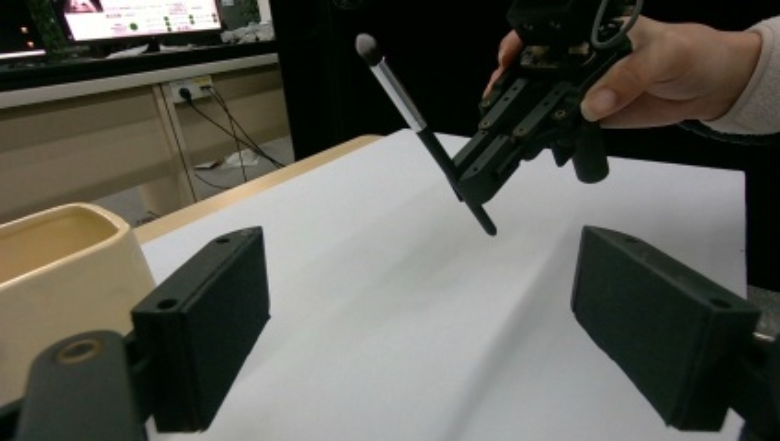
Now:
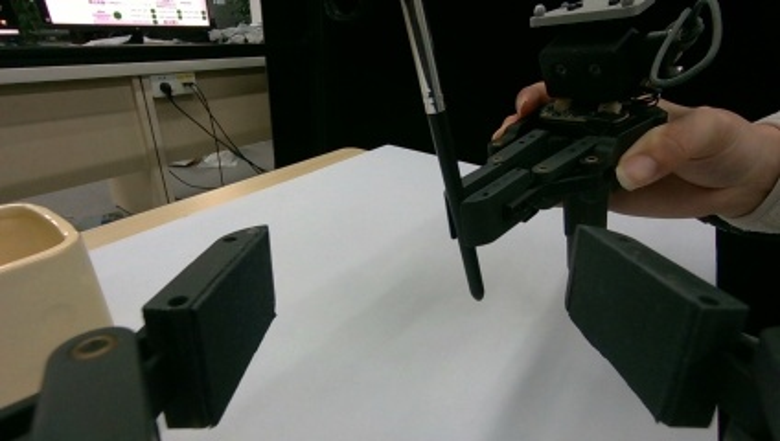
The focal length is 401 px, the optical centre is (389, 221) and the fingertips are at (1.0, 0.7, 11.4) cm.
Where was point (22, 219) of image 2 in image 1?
[78, 217]
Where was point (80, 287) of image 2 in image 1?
[135, 273]
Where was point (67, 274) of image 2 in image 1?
[122, 262]
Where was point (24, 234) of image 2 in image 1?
[81, 230]
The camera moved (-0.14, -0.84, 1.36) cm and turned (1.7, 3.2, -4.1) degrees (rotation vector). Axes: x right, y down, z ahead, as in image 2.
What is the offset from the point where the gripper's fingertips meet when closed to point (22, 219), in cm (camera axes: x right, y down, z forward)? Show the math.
In image 1: (78, 217)
Lens distortion: small
Corrected for the turn = (78, 217) rotated by (-1.7, -3.2, 4.1) degrees = (41, 205)
Disparity in x = 41 - 22 = 19 px
Pixels from centre = 41 - 389 = -348 px
Depth = (focal length * move right - pixels from centre * move ahead) / disparity = (401 * (-0.14) - (-348) * 1.36) / 19 = (-56.14 - (-473.28)) / 19 = 417.14 / 19 = 22.0 cm
Right of the camera: about -20.3 cm
Down from the camera: about -0.1 cm
Offset = (right, down, depth) - fingertips = (-20.3, -0.1, 22.0) - (1.0, 0.7, 11.4) = (-21.3, -0.8, 10.6) cm
Between the fingers? no
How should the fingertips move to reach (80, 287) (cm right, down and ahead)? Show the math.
In image 1: (135, 273)
Lens distortion: small
Corrected for the turn = (135, 273) rotated by (-1.7, -3.2, 4.1) degrees = (98, 267)
Disparity in y = 267 - 287 = -20 px
Pixels from centre = 267 - 221 = 46 px
Depth = (focal length * move down - pixels from centre * move ahead) / disparity = (401 * (-0.84) - 46 * 1.36) / (-20) = (-336.84 - 62.56) / (-20) = -399.4 / (-20) = 20.0 cm
Right of the camera: about -15.6 cm
Down from the camera: about 3.3 cm
Offset = (right, down, depth) - fingertips = (-15.6, 3.3, 20.0) - (1.0, 0.7, 11.4) = (-16.6, 2.6, 8.6) cm
Between the fingers? no
